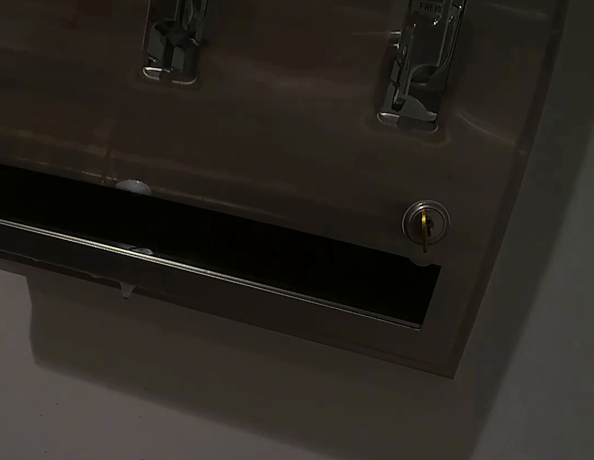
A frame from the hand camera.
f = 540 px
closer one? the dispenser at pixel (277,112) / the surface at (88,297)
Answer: the dispenser at pixel (277,112)
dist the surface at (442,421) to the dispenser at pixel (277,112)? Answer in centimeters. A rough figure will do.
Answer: about 22 cm
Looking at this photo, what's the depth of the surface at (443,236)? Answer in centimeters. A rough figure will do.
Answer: about 29 cm
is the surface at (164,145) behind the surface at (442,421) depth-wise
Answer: no
